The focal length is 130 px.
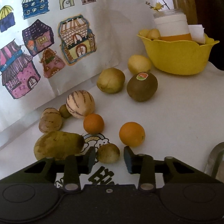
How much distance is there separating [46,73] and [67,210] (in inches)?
9.85

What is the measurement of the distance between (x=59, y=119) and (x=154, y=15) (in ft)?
1.05

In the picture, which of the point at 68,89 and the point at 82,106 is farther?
the point at 68,89

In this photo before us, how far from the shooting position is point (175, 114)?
199mm

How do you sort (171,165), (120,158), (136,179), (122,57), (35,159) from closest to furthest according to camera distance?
(171,165)
(136,179)
(120,158)
(35,159)
(122,57)

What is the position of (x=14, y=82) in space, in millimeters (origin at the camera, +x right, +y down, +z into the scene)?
(-188, -61, 194)

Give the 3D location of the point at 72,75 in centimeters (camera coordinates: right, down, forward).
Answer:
(-8.6, -8.1, 26.6)

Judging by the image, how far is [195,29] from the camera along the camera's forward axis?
0.23 m

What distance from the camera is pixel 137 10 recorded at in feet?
0.93

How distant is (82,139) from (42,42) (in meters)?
0.20

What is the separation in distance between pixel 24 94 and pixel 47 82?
0.176 feet

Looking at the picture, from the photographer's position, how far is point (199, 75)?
0.27 metres

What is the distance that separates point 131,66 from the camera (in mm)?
297

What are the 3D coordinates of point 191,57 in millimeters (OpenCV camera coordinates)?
(169, -118, 217)

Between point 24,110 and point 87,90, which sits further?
point 87,90

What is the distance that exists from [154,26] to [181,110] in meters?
0.32

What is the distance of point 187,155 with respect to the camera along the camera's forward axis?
0.14 meters

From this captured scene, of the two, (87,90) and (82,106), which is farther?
(87,90)

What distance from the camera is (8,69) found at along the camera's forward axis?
6.89 inches

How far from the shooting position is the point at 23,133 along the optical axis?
243 millimetres

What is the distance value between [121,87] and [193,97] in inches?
6.00

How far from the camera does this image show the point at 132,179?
0.14 meters

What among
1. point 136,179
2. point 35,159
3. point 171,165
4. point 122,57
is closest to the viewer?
point 171,165
